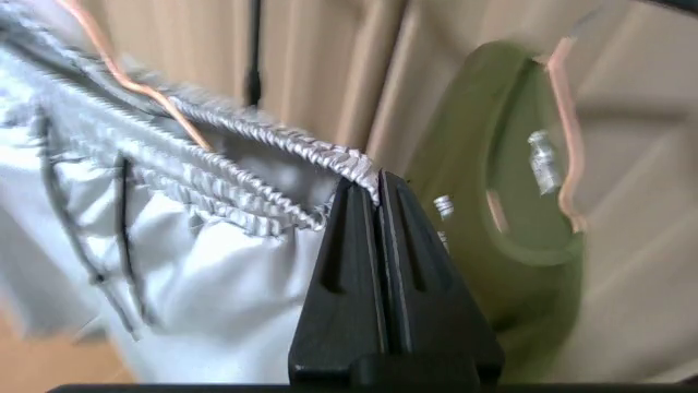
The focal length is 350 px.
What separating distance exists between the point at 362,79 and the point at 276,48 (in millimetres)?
245

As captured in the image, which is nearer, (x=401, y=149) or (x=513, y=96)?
(x=513, y=96)

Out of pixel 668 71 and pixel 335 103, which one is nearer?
pixel 668 71

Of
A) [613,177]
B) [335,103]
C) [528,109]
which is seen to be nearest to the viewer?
[528,109]

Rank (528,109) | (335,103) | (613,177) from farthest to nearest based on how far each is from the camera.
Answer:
1. (335,103)
2. (613,177)
3. (528,109)

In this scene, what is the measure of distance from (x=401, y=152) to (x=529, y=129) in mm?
341

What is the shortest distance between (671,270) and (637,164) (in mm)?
174

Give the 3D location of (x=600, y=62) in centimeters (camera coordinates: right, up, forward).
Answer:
(30.9, 16.5, 42.6)

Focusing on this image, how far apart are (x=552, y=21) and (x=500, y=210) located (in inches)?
10.26

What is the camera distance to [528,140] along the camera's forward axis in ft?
1.116

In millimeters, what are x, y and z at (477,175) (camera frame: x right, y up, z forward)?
(151, 26, 409)

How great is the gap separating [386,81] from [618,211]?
16.23 inches

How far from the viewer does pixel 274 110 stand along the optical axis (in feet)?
2.903

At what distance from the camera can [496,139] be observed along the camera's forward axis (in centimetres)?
39.1

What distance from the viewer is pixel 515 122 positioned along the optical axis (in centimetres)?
36.5

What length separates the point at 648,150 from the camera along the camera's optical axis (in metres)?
0.469

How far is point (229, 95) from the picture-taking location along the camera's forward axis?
947mm

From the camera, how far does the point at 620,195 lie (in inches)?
20.25

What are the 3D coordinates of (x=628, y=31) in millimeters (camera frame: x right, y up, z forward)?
(319, 189, 396)

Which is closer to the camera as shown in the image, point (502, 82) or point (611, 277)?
point (502, 82)

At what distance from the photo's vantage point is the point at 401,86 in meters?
0.592

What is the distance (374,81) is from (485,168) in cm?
32.3

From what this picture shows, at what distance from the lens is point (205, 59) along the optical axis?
0.874 metres
